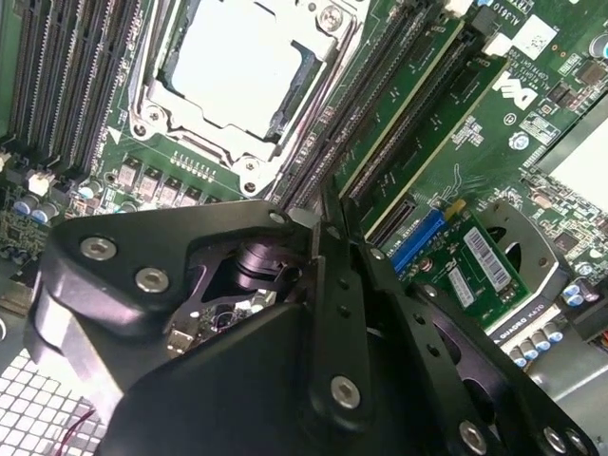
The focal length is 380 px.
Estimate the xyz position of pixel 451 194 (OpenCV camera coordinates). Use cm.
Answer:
(7.2, -1.5, 18.2)

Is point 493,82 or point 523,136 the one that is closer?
point 493,82

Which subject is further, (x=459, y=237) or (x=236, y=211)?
(x=459, y=237)

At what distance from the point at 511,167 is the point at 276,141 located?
10.9 centimetres

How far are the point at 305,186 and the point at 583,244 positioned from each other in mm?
148

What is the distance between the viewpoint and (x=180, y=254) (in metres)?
0.082

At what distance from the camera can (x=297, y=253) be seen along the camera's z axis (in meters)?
0.120

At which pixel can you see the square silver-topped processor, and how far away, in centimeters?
(233, 66), 14.8 centimeters

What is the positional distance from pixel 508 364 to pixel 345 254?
0.178 ft

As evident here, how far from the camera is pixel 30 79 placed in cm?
15.8

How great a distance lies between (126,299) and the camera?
6.6 centimetres

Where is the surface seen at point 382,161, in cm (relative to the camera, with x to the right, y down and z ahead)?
(3.6, -2.9, 17.2)

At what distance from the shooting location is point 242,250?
0.364 ft

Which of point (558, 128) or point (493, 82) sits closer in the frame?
point (493, 82)

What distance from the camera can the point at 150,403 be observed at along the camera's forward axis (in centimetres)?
5.5

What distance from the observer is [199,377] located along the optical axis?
0.206 ft

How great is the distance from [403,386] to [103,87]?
16.2cm

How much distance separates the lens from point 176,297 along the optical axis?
72 millimetres
